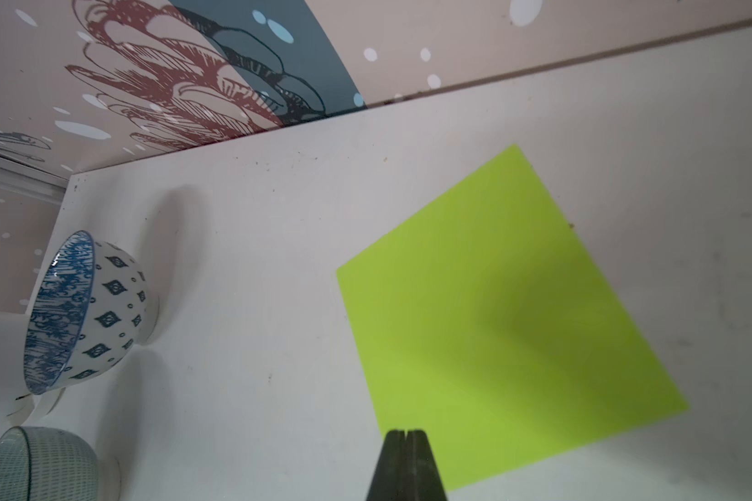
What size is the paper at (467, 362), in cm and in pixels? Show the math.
Physical span ≈ 11.6 cm
Endpoints: (378, 421), (602, 275)
Span in pixels = sqrt((602 - 378)^2 + (421 - 275)^2) = 267 px
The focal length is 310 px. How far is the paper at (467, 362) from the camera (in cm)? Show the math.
Distance = focal length * physical span / span in pixels = 310 * 11.6 / 267 = 13.5 cm
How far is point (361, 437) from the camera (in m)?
0.154
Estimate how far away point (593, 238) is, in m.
0.123
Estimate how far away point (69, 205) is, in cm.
47.0
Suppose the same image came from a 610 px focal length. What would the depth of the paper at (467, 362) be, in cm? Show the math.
Distance = focal length * physical span / span in pixels = 610 * 11.6 / 267 = 26.5 cm
